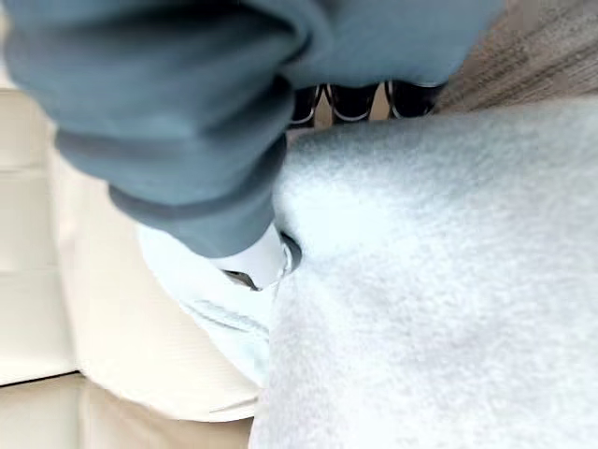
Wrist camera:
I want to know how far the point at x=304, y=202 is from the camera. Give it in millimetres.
104 mm

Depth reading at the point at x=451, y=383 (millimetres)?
98 mm

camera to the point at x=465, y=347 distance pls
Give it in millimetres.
100 mm

